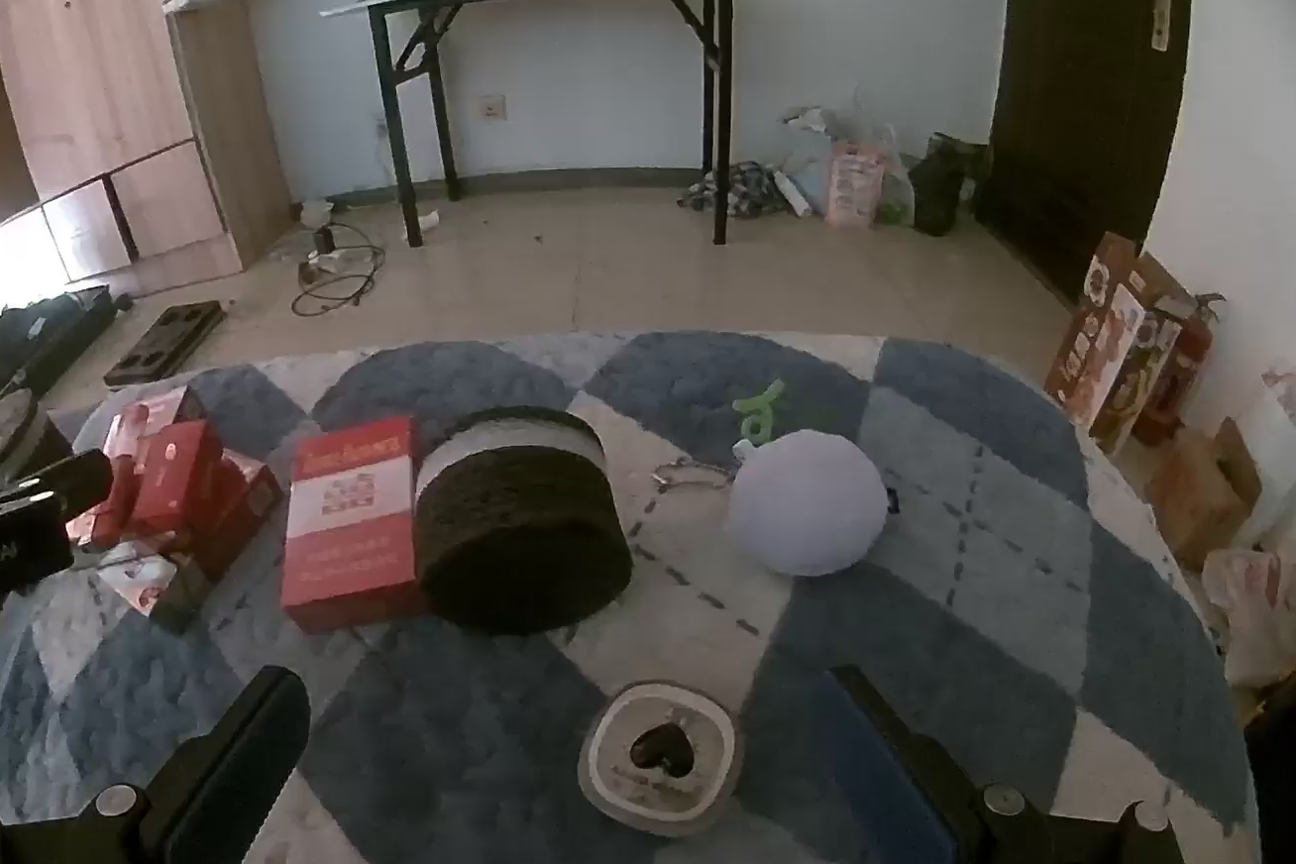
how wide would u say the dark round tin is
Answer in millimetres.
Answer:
68
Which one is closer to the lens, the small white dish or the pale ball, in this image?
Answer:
small white dish
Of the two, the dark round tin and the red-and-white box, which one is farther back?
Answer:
red-and-white box
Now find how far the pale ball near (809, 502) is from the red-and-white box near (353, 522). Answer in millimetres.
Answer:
185
